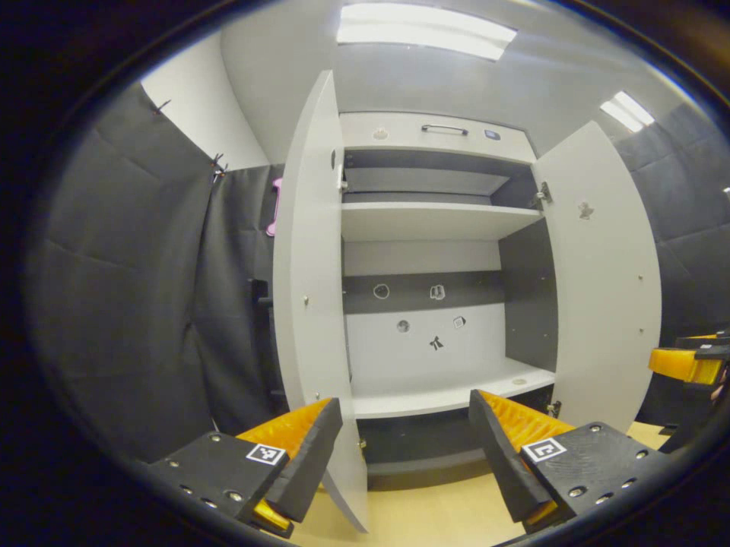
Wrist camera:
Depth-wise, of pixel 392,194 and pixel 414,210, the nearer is pixel 414,210.
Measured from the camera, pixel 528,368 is 220 mm away.
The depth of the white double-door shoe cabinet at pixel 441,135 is 210 mm.
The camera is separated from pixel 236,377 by 342 mm.
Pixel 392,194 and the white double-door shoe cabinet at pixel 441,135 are 119 mm apart.
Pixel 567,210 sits 165 mm from the camera.
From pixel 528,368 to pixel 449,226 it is 217 mm.
